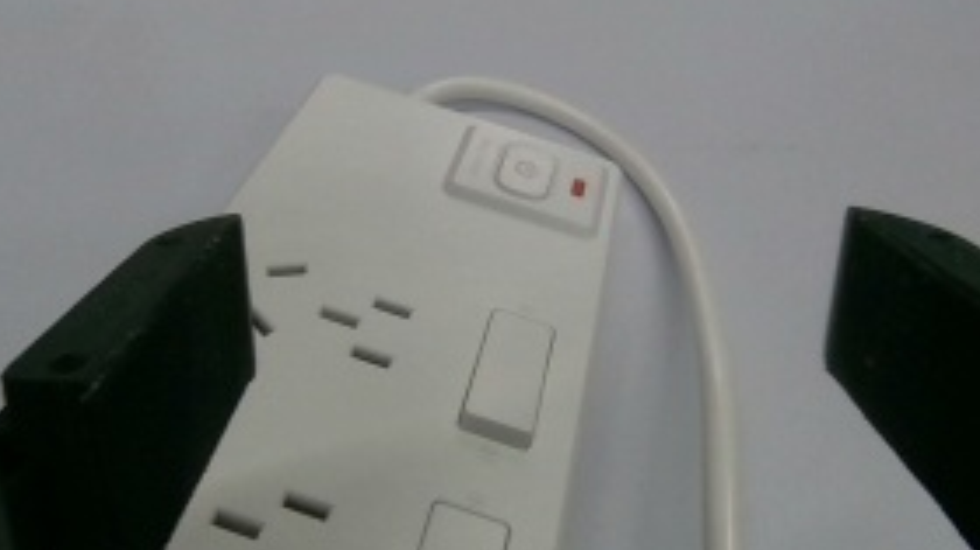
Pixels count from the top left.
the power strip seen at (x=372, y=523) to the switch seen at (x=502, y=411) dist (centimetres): 3.1
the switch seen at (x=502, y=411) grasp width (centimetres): 1.3
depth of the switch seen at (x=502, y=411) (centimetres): 14.2
